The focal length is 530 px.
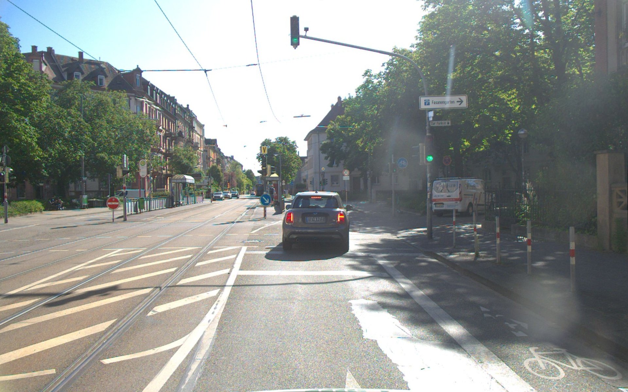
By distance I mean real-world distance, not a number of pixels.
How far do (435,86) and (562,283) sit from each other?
57.7 ft

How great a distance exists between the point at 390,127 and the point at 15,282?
29.1m

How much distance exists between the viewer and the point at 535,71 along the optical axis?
23586 millimetres

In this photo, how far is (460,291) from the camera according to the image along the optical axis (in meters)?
8.22

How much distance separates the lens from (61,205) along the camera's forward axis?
46005 mm

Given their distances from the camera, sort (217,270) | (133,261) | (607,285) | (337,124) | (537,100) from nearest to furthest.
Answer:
(607,285), (217,270), (133,261), (537,100), (337,124)

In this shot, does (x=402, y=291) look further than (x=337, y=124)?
No

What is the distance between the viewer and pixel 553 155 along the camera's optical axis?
1353 cm

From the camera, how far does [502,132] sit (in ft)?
131

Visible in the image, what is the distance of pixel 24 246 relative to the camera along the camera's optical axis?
52.7 ft

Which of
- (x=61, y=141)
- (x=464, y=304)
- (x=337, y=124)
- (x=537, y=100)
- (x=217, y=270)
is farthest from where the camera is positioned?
(x=337, y=124)

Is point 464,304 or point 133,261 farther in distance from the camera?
point 133,261

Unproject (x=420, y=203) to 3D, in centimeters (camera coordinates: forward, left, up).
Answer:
(3356, -644, -62)

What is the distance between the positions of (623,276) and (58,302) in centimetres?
853

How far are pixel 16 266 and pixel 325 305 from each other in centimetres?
764

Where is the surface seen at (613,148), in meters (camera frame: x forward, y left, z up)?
(11.19, -6.24, 0.89)

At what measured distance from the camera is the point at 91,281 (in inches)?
359

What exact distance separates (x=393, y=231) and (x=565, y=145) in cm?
793

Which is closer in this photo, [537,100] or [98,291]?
[98,291]

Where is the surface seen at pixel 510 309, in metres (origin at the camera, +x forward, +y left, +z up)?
(7.03, -2.55, -1.48)

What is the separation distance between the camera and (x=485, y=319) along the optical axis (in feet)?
21.2

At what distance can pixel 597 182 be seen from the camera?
469 inches

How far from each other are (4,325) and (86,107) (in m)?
54.0
